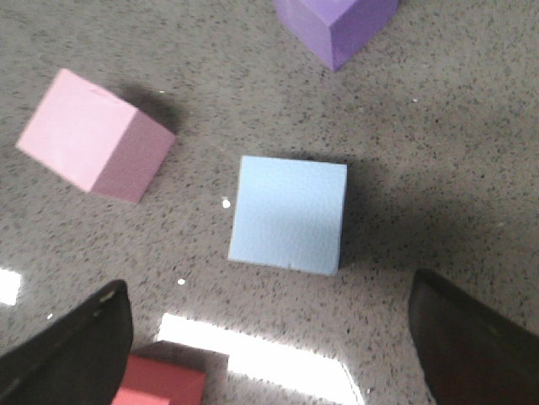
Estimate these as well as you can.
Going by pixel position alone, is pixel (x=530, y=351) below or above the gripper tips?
below
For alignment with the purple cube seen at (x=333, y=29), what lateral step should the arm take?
right by 0.035 m
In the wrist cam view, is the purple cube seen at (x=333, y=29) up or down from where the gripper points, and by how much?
up by 0.075 m
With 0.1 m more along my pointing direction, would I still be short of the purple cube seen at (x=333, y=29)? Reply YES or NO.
YES
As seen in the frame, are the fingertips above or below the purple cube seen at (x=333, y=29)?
below
